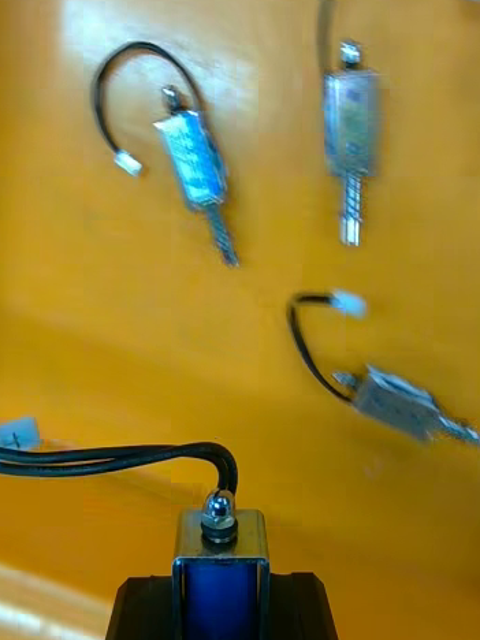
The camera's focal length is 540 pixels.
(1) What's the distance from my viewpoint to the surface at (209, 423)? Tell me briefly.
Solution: I'd estimate 219 millimeters.
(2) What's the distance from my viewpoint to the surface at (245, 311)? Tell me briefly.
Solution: I'd estimate 203 millimeters.
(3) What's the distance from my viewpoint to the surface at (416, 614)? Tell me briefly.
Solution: I'd estimate 205 millimeters.
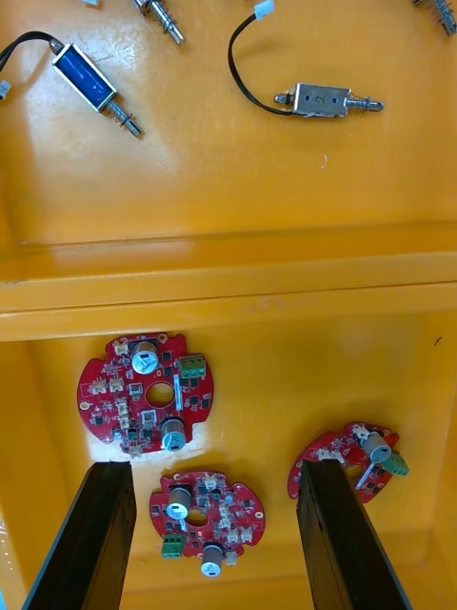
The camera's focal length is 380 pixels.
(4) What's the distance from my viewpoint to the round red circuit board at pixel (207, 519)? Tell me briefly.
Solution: I'd estimate 290 millimeters.
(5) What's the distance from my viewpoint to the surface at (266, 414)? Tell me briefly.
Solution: I'd estimate 273 millimeters.
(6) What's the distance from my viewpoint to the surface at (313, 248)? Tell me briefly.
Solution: I'd estimate 197 millimeters.
